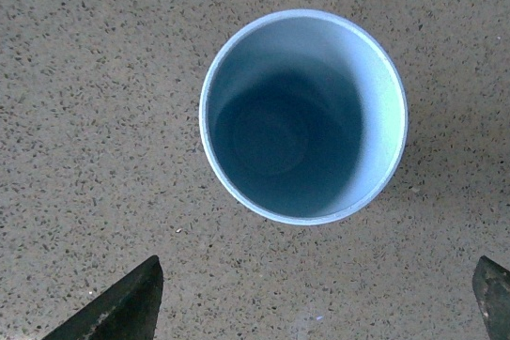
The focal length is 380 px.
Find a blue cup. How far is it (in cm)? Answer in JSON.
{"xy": [304, 119], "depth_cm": 24.4}
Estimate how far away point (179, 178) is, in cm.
23.4
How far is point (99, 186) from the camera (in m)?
0.226
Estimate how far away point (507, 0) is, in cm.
27.0
